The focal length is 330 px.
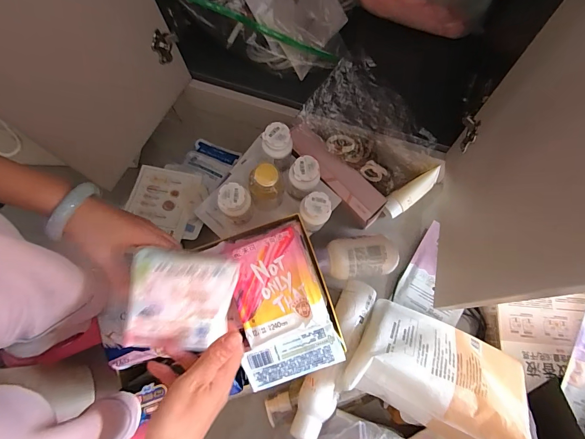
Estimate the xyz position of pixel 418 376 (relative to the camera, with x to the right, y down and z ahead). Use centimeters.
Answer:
(16.7, 20.8, 43.0)

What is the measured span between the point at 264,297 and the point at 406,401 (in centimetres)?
24.5

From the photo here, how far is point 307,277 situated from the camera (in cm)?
38.3

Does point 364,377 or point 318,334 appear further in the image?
point 364,377

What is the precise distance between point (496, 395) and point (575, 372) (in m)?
0.152

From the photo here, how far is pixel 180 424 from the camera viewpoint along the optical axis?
26.8 centimetres

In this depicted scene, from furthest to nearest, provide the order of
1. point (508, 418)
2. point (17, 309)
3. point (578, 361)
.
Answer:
point (578, 361) → point (508, 418) → point (17, 309)

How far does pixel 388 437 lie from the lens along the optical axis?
43.6 cm

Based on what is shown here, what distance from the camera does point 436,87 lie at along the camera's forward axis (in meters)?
0.779

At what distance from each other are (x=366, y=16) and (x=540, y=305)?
2.173 feet

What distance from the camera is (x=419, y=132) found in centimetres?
60.0

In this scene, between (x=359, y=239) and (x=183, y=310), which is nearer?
(x=183, y=310)

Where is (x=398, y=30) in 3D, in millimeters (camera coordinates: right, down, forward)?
(231, -411, 709)

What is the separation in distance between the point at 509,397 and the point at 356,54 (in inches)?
22.06

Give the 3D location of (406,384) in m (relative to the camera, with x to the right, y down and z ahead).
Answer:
(0.151, 0.218, 0.432)

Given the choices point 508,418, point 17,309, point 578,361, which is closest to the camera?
point 17,309

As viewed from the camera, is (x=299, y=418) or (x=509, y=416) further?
(x=299, y=418)

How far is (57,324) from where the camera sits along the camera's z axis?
37.9 cm

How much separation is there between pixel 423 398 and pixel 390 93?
476mm

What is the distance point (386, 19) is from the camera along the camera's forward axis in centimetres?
67.9

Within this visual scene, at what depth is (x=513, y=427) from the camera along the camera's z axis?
39.6 cm

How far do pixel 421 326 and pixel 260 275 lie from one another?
0.971ft

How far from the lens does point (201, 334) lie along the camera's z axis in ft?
1.122
